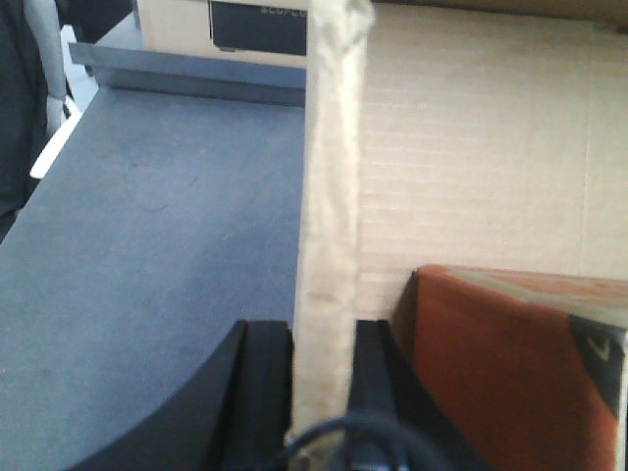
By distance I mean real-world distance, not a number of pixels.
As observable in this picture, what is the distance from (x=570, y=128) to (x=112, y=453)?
0.281 m

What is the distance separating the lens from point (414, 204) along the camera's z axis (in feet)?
0.846

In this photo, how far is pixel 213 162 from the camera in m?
0.734

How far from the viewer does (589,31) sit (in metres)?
0.272

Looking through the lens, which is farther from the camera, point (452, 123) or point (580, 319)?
point (452, 123)

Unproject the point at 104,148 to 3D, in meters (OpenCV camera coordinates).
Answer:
(-0.301, -0.100, 0.739)

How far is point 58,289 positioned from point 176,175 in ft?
0.741

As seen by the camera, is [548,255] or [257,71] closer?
[548,255]

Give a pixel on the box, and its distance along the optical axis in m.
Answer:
(471, 148), 0.262 m

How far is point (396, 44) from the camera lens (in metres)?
0.261

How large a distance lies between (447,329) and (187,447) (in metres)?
0.153

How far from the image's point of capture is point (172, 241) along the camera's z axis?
634mm

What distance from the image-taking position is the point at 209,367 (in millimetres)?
89

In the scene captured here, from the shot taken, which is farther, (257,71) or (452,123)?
(257,71)

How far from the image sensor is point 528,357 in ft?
0.455

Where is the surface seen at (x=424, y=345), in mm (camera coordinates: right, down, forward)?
(57, 62, 229)

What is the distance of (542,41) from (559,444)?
22.0 cm

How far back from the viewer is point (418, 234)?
0.257 m
